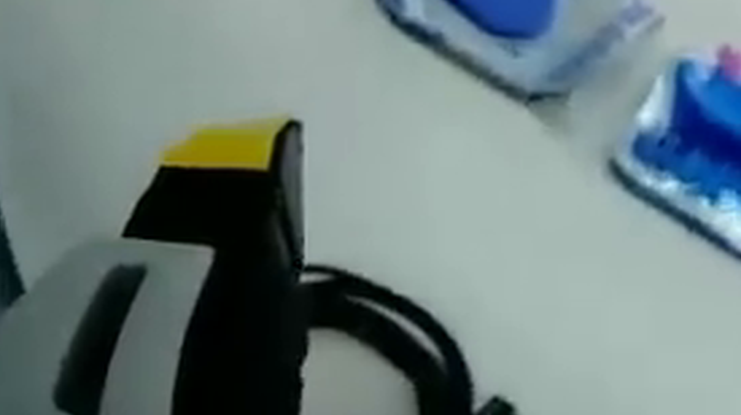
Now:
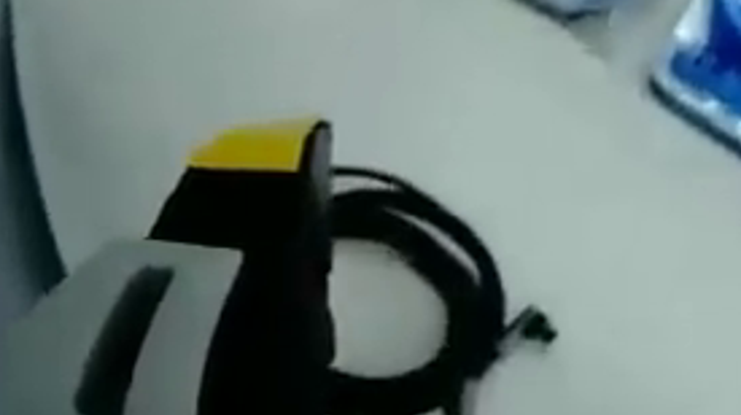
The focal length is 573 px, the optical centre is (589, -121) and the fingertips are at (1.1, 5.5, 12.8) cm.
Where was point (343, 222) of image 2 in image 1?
[310, 311]
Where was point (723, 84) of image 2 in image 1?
[686, 165]
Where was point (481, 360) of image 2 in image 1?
out of view
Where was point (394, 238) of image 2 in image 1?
[360, 329]
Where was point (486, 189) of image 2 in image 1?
[450, 271]
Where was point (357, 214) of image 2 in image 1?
[322, 302]
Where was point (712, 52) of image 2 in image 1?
[676, 133]
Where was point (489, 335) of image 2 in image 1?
out of view
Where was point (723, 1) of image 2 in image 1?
[687, 81]
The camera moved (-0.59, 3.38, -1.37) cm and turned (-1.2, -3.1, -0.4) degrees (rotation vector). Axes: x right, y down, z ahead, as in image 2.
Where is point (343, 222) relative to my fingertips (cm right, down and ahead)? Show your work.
Same point in image 1: (310, 311)
Lens distortion: too large to triangulate
Depth ≈ 18.9 cm
Right of the camera ≈ -10.1 cm
Down from the camera ≈ 14.1 cm
From the fingertips = (right, down, depth) - fingertips = (-10.1, 14.1, 18.9) - (1.1, 5.5, 12.8) = (-11.2, 8.6, 6.1) cm
If I closed now, would that point be between the fingertips? no
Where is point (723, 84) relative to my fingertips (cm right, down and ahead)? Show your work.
Same point in image 1: (686, 165)
Lens distortion: too large to triangulate
Depth ≈ 27.3 cm
Right of the camera ≈ 6.8 cm
Down from the camera ≈ 10.5 cm
From the fingertips = (right, down, depth) - fingertips = (6.8, 10.5, 27.3) - (1.1, 5.5, 12.8) = (5.7, 5.0, 14.5) cm
If I closed now, would that point be between the fingertips? no
